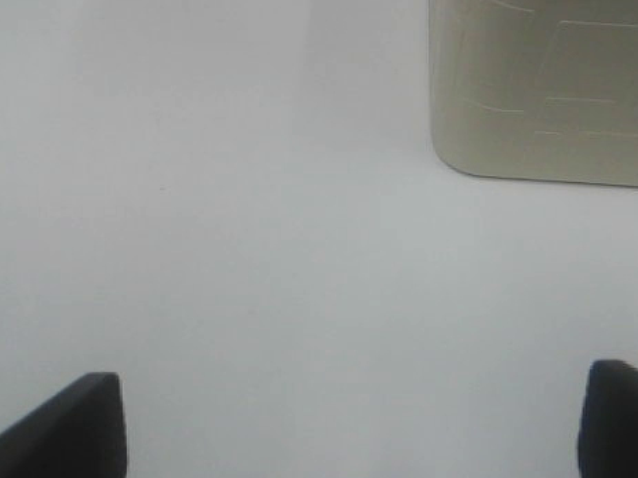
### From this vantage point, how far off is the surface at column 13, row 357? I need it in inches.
14.1 in

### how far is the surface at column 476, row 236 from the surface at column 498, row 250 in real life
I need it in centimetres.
1.5 cm

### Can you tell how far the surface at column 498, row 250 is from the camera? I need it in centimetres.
39.4 cm

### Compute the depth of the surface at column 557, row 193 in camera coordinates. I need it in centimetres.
41.5 cm

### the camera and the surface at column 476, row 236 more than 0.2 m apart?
yep

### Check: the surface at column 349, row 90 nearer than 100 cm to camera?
yep

